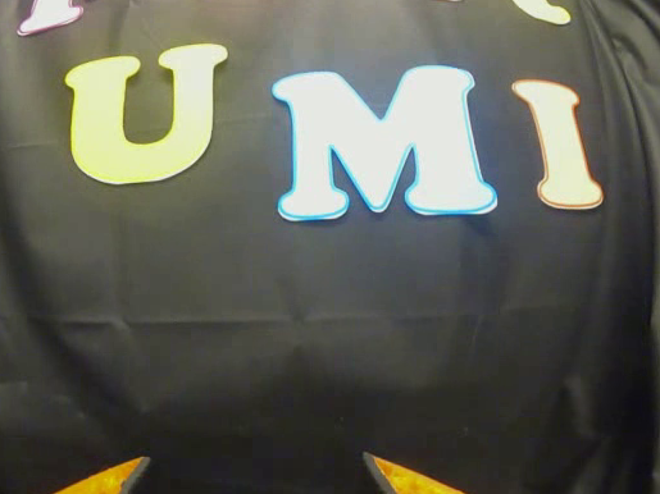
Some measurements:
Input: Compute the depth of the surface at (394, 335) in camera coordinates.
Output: 67.2cm.
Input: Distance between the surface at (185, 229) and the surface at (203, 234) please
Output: 3.4cm.
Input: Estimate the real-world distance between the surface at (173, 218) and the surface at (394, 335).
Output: 43.5cm.
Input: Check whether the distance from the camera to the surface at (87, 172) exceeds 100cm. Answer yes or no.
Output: No.
